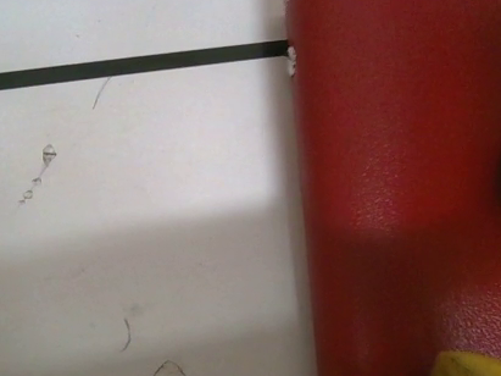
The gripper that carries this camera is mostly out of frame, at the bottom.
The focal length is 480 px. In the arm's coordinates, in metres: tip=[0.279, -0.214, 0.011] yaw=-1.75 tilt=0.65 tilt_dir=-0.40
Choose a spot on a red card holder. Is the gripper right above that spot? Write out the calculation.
Red card holder: at (430, 65)
Where the gripper would land: (184, 369)
Offset right in the image ≈ 0.046 m
Offset up in the image ≈ 0.060 m
Image right, in the arm's axes = (cos(yaw), sin(yaw)) = (cos(-1.75), sin(-1.75)) = (-0.178, -0.984)
Image up, in the arm's axes = (-sin(yaw), cos(yaw)) = (0.984, -0.178)
Move = offset right × image right + offset up × image up = 0.046 × (-0.178, -0.984) + 0.060 × (0.984, -0.178) = (0.051, -0.056) m
Target = tip + move = (0.279, -0.214) + (0.051, -0.056) = (0.330, -0.270) m
Length of the move = √(0.051² + (-0.056)²) = 0.076 m
Lined up (within 0.02 m)? 0.076 ≥ 0.02, so no
